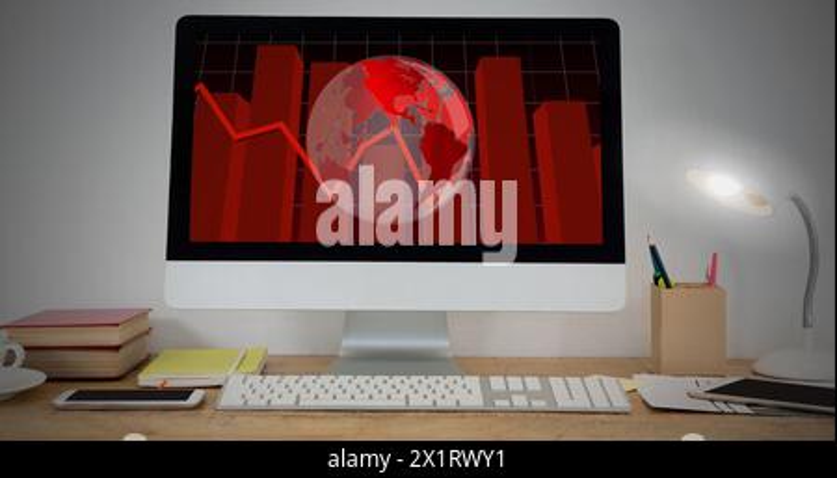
The smartphone at <129, 398> — depth (meters)?
Answer:
0.976 m
Checking: how far is the point at <471, 404> from the monitor stand at <395, 345> (meters)?
Answer:
0.199 m
What's the depth to the monitor stand (meters)?
Answer:
1.123 m
In the actual world, the smartphone at <129, 398> is how far from the white keyboard at <426, 391> (meters)?
Answer:
0.318 m
distance from camera to the document on desk at <679, 395> (meters)?
Answer:
1.007 m
For this image, determine the depth of the white keyboard. Report lengths in meters.
Answer:
0.974 m
